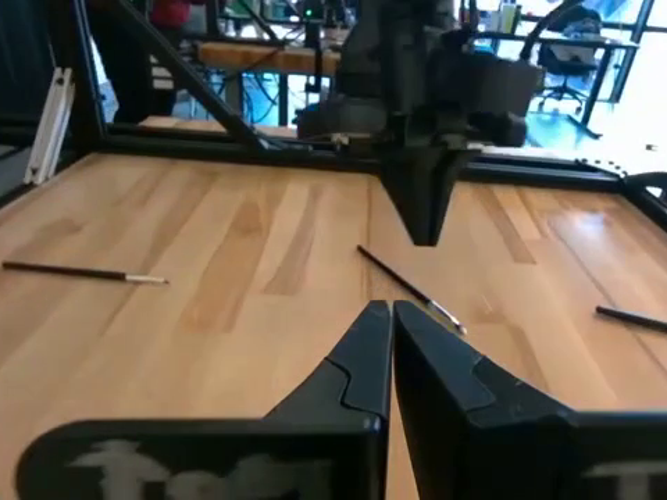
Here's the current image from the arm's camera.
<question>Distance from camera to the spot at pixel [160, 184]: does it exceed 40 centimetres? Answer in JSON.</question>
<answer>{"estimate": true}</answer>
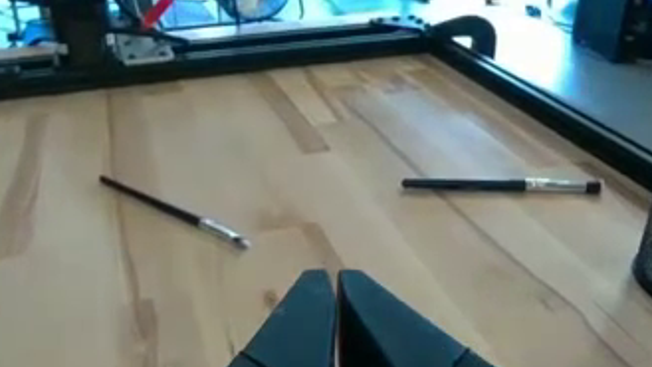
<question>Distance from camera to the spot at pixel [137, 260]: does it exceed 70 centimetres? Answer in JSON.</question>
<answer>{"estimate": false}</answer>
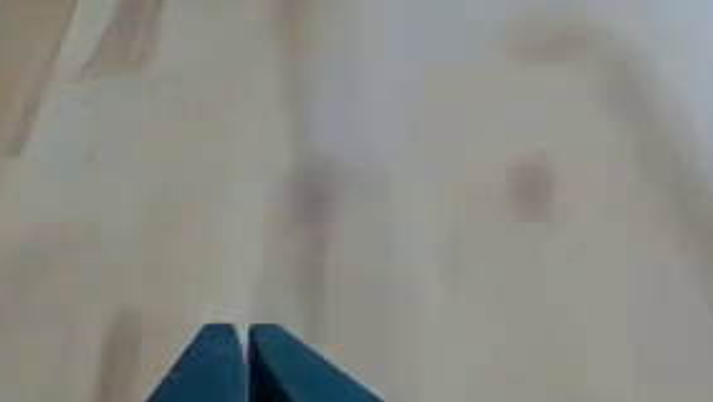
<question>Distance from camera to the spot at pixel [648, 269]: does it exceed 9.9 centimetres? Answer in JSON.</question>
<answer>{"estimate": true}</answer>
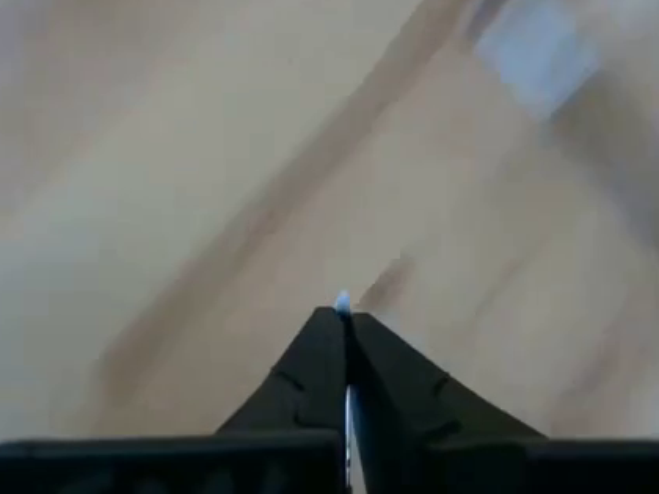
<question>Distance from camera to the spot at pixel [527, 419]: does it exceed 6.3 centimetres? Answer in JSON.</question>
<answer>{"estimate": true}</answer>
